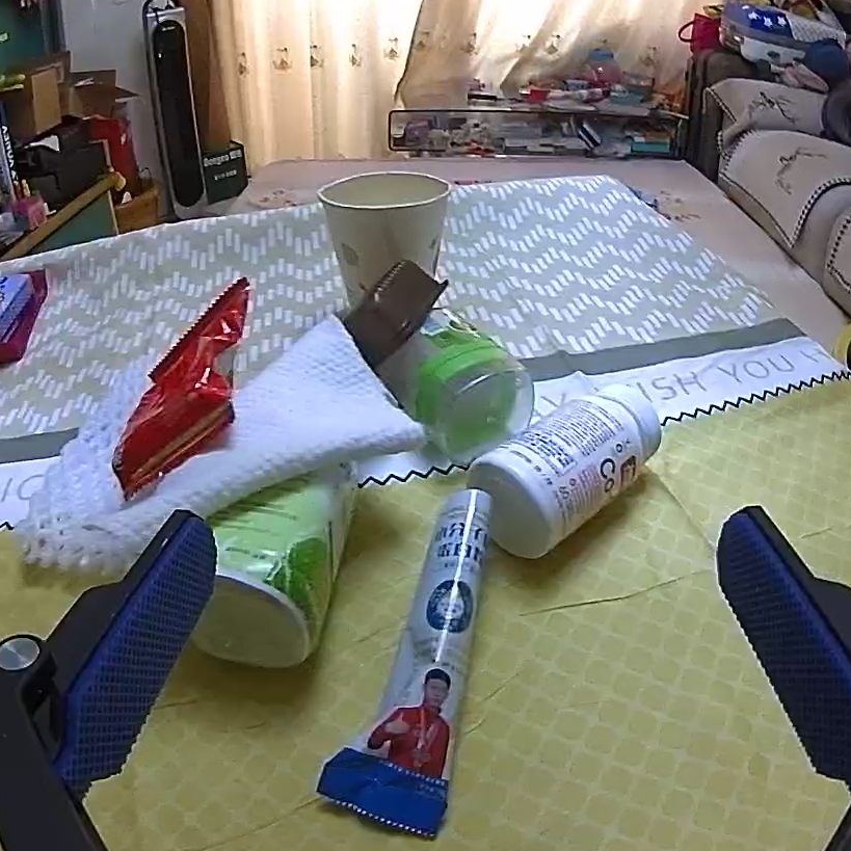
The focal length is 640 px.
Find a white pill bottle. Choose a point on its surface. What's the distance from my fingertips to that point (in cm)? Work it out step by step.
Where the fingertips would meet: at (457, 513), depth ≈ 13.1 cm
White pill bottle: at (559, 462), depth ≈ 23.8 cm
Forward = object depth − fingertip depth = 23.8 − 13.1 = 10.7 cm
Right of the fingertips ≈ 3.8 cm
Down from the fingertips ≈ 0.9 cm
Total distance = √(forward² + right² + down²) = √(10.7² + 3.8² + 0.9²) = 11.4 cm
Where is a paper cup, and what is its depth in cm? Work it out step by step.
Position in the image: (384, 229)
Edges: (332, 243), (447, 212)
Apparent span = √((447 − 332)² + (243 − 212)²) = 119 px
Physical span ≈ 7.1 cm
Distance from the camera = focal length × physical span ÷ apparent span = 640 × 7.1 ÷ 119 = 38.2 cm
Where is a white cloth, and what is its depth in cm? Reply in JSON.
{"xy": [278, 431], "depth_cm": 22.5}
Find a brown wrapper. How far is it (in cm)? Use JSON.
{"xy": [393, 312], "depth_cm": 31.0}
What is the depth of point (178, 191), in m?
2.309
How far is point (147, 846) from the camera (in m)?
0.139
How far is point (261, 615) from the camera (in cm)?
18.0
